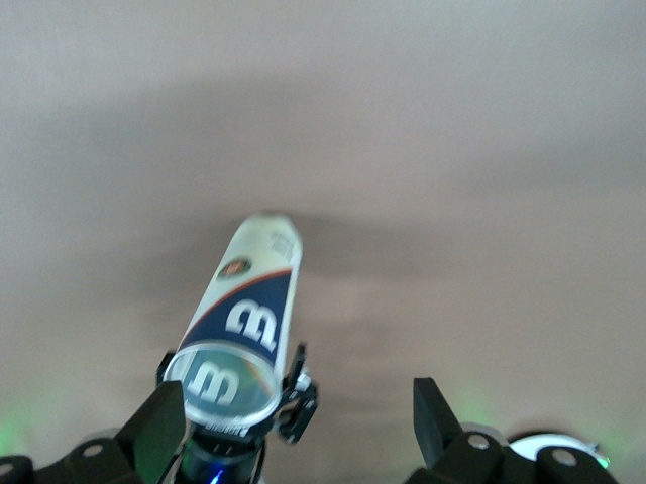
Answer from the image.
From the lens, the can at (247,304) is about 279mm away.
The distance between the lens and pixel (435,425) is 118mm.
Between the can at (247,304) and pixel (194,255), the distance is 197mm.
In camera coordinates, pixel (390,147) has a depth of 383mm.
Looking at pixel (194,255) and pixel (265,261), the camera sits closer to pixel (265,261).
